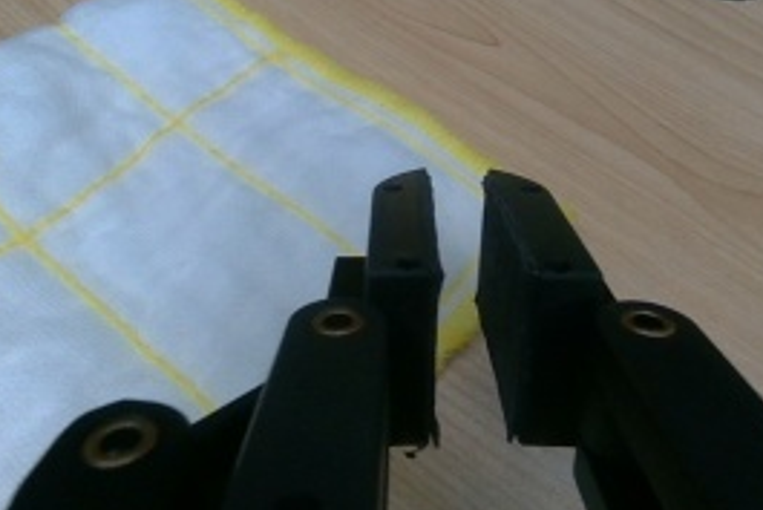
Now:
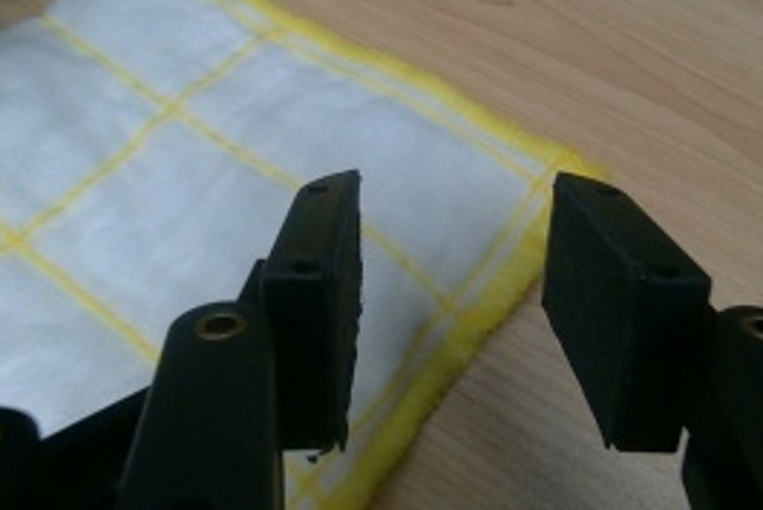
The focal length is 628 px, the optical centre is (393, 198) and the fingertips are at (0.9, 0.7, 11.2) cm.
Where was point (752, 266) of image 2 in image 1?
[695, 305]
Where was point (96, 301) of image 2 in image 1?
[98, 299]
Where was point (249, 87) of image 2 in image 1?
[250, 108]
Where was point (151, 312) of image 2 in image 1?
[148, 313]
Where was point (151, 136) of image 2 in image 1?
[156, 148]
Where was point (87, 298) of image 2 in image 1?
[90, 296]
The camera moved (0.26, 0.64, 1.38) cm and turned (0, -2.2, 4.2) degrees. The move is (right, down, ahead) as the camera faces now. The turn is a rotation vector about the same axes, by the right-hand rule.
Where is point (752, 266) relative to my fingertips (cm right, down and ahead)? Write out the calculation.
Match in image 1: (695, 305)
Lens distortion: small
With the camera's turn undone = (695, 305) rotated by (0, 2.2, -4.2) degrees = (732, 283)
Disparity in x = 732 - 752 = -20 px
Pixels from centre = 732 - 393 = 339 px
Depth = (focal length * move right - pixels from centre * move ahead) / disparity = (628 * 0.26 - 339 * 1.38) / (-20) = (163.28 - 467.82) / (-20) = -304.54 / (-20) = 15.2 cm
Right of the camera = (x - centre x) * depth / focal length = (752 - 393) * 15.2 / 628 = 8.7 cm
Down from the camera = (y - centre y) * depth / focal length = (266 - 198) * 15.2 / 628 = 1.6 cm
From the fingertips = (right, down, depth) - fingertips = (8.7, 1.6, 15.2) - (0.9, 0.7, 11.2) = (7.8, 0.9, 4.0) cm
Would closing now pinch that exact spot? no
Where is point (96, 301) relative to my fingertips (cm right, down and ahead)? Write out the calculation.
Match in image 1: (98, 299)
Lens distortion: small
With the camera's turn undone = (98, 299) rotated by (0, 2.2, -4.2) degrees = (135, 317)
Disparity in x = 135 - 96 = 39 px
Pixels from centre = 135 - 393 = -258 px
Depth = (focal length * move right - pixels from centre * move ahead) / disparity = (628 * 0.26 - (-258) * 1.38) / 39 = (163.28 - (-356.04)) / 39 = 519.32 / 39 = 13.3 cm
Right of the camera = (x - centre x) * depth / focal length = (96 - 393) * 13.3 / 628 = -6.3 cm
Down from the camera = (y - centre y) * depth / focal length = (301 - 198) * 13.3 / 628 = 2.2 cm
From the fingertips = (right, down, depth) - fingertips = (-6.3, 2.2, 13.3) - (0.9, 0.7, 11.2) = (-7.2, 1.5, 2.1) cm
Would closing now pinch that exact spot? no
